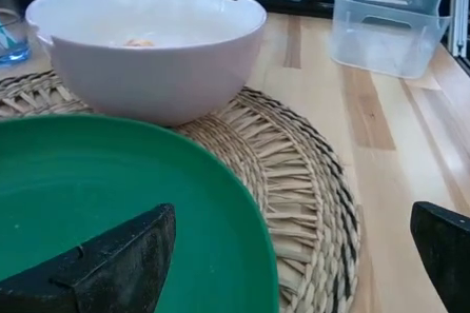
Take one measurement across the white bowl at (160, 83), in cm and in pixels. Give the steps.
Physical size: about 15.6 cm
Edges: (35, 30), (252, 66)
Size in pixels = sqrt((252 - 35)^2 + (66 - 30)^2) = 220 px
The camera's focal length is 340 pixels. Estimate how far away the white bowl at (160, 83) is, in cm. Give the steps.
Depth = focal length * physical size / size in pixels = 340 * 15.6 / 220 = 24.1 cm
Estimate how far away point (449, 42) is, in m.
0.54
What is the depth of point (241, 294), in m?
0.18
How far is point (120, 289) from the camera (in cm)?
7.3
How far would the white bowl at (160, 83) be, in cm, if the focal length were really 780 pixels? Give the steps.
Depth = focal length * physical size / size in pixels = 780 * 15.6 / 220 = 55.3 cm
